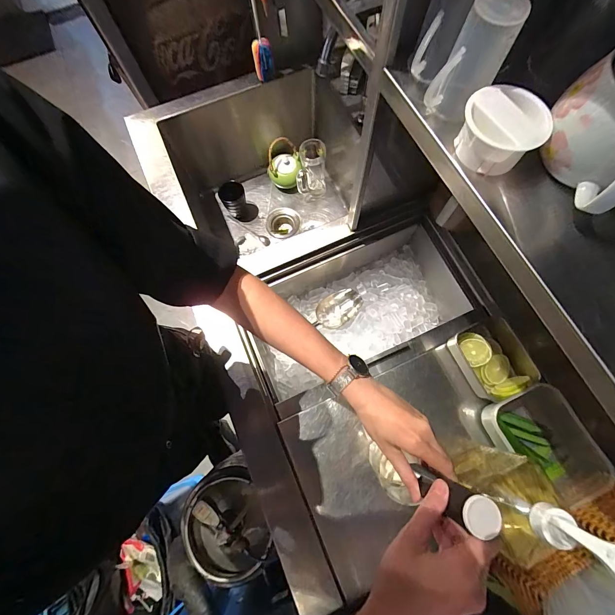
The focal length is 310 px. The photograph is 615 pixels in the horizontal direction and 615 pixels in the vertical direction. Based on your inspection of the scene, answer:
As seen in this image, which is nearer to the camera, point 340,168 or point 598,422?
point 598,422

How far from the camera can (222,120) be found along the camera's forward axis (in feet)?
2.850

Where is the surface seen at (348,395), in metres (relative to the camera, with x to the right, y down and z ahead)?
(0.051, 0.106, 0.371)

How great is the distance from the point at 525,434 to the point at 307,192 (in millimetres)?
889

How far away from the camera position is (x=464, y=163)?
297 mm

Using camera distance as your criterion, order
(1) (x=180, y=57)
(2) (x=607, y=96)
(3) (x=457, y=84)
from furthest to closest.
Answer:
(1) (x=180, y=57)
(3) (x=457, y=84)
(2) (x=607, y=96)

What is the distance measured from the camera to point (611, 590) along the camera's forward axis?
1.147 ft

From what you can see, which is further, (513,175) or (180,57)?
(180,57)

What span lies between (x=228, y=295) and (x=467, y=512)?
32.1 cm

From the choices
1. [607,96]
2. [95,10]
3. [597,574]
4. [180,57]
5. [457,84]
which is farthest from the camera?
[180,57]

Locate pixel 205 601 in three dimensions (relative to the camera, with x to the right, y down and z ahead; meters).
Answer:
(-0.222, 0.642, 0.679)

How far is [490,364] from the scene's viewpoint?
564 mm

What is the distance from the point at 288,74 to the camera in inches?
32.62

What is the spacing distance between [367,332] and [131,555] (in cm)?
101.4

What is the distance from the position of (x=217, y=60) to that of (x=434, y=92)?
0.878 metres

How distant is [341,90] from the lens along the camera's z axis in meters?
0.783

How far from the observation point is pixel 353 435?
561mm

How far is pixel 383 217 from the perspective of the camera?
0.692 meters

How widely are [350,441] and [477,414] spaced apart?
25.2 centimetres

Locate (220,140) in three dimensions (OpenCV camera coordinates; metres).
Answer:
(-0.267, -0.516, 0.935)

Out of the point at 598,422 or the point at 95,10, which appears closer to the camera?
the point at 598,422

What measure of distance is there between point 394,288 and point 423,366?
29.6cm

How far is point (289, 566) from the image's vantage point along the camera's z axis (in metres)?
0.511
